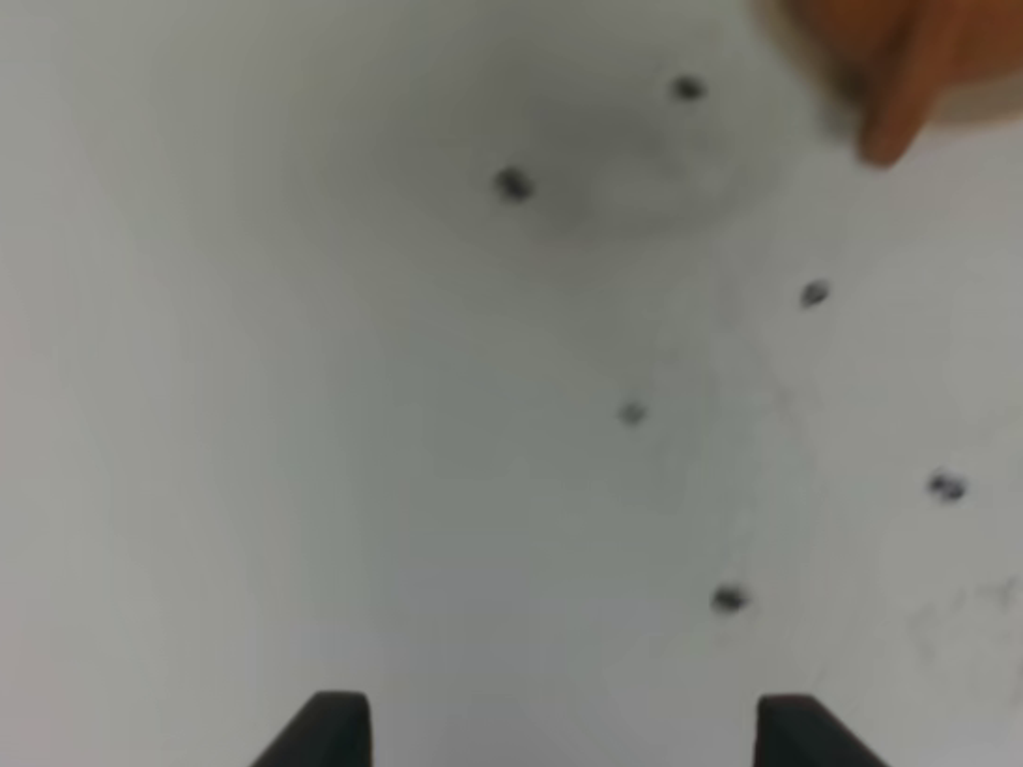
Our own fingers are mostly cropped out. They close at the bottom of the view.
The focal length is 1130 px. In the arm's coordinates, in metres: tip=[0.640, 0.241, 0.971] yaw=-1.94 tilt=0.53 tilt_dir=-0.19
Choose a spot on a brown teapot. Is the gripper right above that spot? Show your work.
Brown teapot: at (913, 47)
Going straight down, the gripper lands at: (621, 646)
Gap right in the picture ~ 0.078 m
Gap up in the picture ~ 0.153 m
Picture right, in the arm's axes = (cos(yaw), sin(yaw)) = (cos(-1.94), sin(-1.94)) = (-0.361, -0.933)
Picture up, in the arm's axes = (-sin(yaw), cos(yaw)) = (0.933, -0.361)
Move = gap right * picture right + gap up * picture up = 0.078 * (-0.361, -0.933) + 0.153 * (0.933, -0.361) = (0.115, -0.128) m
Target = tip + move = (0.640, 0.241) + (0.115, -0.128) = (0.755, 0.113) m
Distance to move = sqrt(0.115**2 + (-0.128)**2) = 0.172 m
Lined up (within 0.02 m)? 0.172 >= 0.02, so no
